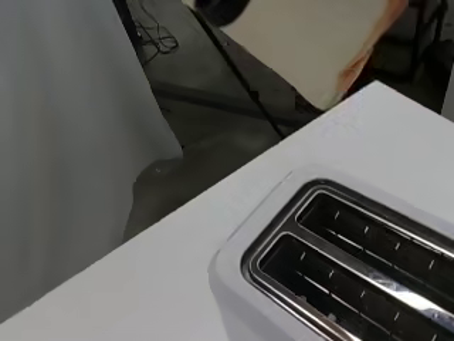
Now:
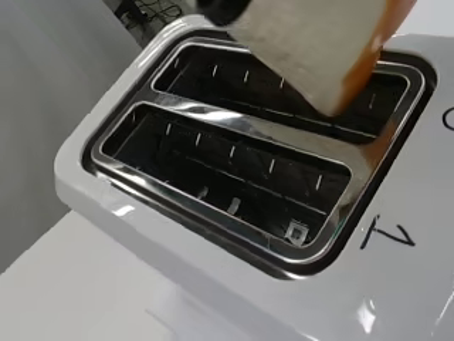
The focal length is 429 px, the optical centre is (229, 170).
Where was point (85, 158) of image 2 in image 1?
[243, 269]
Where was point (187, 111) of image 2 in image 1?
[332, 253]
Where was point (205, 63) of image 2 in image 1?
[331, 207]
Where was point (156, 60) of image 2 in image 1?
[296, 197]
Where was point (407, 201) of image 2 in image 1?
out of view
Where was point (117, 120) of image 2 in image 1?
[267, 241]
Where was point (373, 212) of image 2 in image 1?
out of view
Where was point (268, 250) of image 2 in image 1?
out of view
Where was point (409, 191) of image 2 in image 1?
out of view
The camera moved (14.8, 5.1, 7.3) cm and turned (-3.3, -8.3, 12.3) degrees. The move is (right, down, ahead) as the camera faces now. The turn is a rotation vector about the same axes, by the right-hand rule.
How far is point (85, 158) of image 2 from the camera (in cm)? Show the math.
Match in image 1: (243, 269)
Lens distortion: small
Without the rotation = (243, 269) rotated by (3.3, 8.3, -12.3) degrees = (323, 233)
Disparity in x = 323 − 85 = 238 px
Pixels from centre = 323 − 229 = 94 px
Depth = (focal length × move right − pixels from centre × move ahead) / disparity = (429 × 14.8 − 94 × 7.3) / 238 = (6349.2 − 686.2) / 238 = 5663 / 238 = 23.8 cm
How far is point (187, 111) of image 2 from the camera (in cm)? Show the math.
Match in image 1: (332, 253)
Lens distortion: small
Without the rotation = (332, 253) rotated by (3.3, 8.3, -12.3) degrees = (413, 200)
Disparity in x = 413 − 187 = 226 px
Pixels from centre = 413 − 229 = 184 px
Depth = (focal length × move right − pixels from centre × move ahead) / disparity = (429 × 14.8 − 184 × 7.3) / 226 = (6349.2 − 1343.2) / 226 = 5006 / 226 = 22.2 cm
